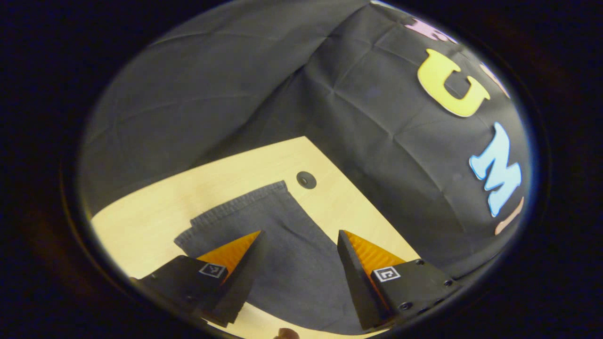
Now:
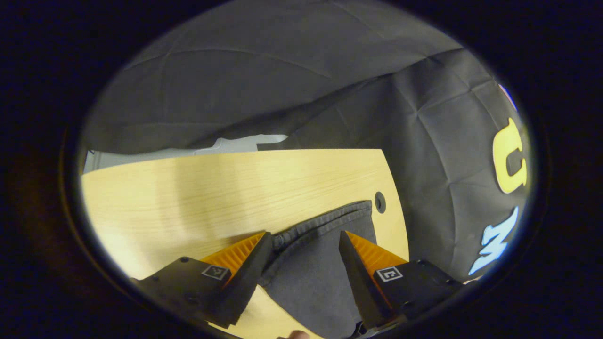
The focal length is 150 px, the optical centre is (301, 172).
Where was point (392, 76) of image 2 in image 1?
[303, 68]
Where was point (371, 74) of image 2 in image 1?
[283, 76]
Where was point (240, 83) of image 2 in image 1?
[181, 127]
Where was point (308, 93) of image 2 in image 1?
[238, 115]
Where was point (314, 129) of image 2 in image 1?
[263, 142]
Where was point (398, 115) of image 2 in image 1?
[320, 100]
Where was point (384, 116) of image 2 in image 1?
[309, 106]
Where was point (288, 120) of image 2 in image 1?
[236, 143]
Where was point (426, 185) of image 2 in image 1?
[372, 147]
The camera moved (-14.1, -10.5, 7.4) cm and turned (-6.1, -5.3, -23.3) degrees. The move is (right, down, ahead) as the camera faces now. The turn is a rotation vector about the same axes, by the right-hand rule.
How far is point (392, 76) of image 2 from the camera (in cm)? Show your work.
In image 1: (303, 68)
Lens distortion: too large to triangulate
Depth by eye ≈ 58.1 cm
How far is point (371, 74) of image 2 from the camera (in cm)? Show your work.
In image 1: (283, 76)
Lens distortion: too large to triangulate
Depth by eye ≈ 58.0 cm
